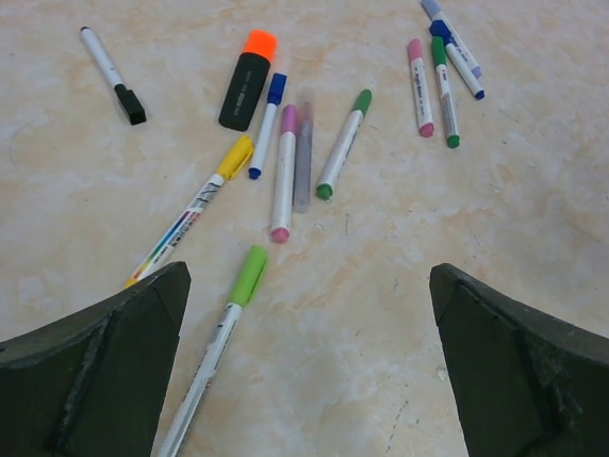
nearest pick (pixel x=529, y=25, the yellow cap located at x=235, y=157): yellow cap located at x=235, y=157
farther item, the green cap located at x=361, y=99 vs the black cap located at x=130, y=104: green cap
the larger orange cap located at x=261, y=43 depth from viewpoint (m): 0.358
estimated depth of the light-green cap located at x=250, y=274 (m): 0.265
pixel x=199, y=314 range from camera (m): 0.257
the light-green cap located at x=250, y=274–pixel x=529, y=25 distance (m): 0.479
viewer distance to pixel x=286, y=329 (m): 0.264
